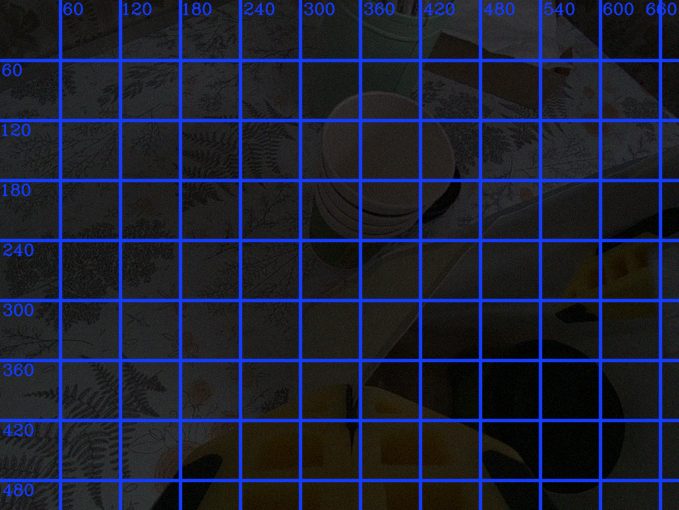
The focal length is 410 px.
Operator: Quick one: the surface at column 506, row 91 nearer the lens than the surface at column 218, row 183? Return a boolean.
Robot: false
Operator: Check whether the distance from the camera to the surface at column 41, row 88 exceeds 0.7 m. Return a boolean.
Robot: false
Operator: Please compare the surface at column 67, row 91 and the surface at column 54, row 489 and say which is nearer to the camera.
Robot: the surface at column 54, row 489
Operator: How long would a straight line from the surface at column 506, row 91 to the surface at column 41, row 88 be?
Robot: ~0.514 m
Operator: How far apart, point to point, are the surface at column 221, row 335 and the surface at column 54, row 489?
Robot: ~0.153 m
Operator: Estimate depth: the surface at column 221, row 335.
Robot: ~0.351 m
